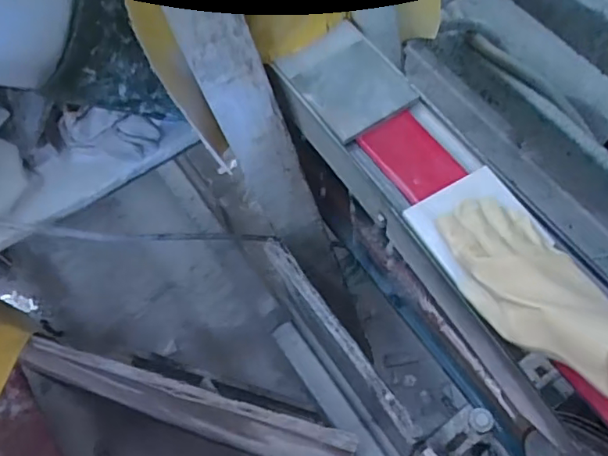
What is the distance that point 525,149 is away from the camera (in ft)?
4.727

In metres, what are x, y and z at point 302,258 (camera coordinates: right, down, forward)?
(-0.002, 0.046, 0.845)

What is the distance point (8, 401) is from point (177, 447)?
35.1cm

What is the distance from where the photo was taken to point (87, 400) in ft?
4.022

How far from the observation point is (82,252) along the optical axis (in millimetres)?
1359

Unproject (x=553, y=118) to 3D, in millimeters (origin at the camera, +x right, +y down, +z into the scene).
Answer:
(569, -250, 1281)

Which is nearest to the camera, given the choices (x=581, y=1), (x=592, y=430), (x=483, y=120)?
(x=592, y=430)

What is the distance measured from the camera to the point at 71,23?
476mm

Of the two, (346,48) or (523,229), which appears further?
(346,48)

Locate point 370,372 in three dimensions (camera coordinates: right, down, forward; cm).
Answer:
(7.5, 16.2, 63.3)

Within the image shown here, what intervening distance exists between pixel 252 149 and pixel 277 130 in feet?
0.119

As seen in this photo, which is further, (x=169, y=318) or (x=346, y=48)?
(x=169, y=318)

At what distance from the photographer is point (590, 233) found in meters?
1.355

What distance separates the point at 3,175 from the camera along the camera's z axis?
63.1cm

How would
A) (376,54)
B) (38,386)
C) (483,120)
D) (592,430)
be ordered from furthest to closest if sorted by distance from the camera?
(483,120)
(38,386)
(376,54)
(592,430)

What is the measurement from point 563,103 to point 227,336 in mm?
924

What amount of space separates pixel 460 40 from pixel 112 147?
3.381 ft

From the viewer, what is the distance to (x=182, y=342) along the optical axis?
1274 mm

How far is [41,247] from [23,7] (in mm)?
1029

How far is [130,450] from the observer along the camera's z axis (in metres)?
1.124

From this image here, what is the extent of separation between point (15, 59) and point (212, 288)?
35.37 inches

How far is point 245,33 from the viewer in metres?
0.531

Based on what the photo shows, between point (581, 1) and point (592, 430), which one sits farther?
point (581, 1)
